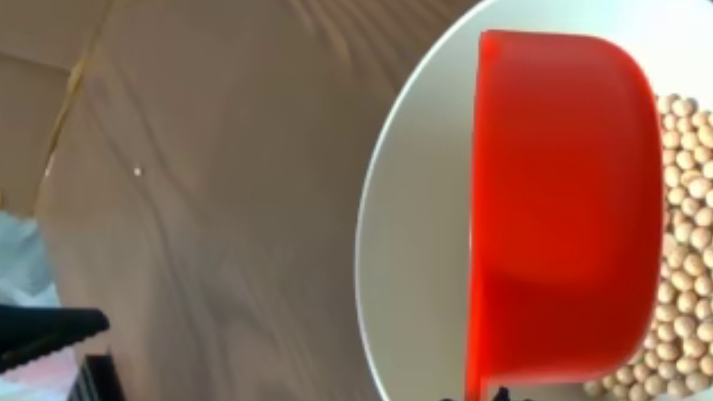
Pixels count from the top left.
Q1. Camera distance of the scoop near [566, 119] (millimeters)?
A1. The camera is 100 mm from the scoop near [566, 119].

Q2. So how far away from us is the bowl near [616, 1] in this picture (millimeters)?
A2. 231 mm from the camera.

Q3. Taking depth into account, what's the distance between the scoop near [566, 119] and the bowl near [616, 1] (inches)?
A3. Close to 6 in.

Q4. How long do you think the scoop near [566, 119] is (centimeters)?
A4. Somewhere around 5 cm.

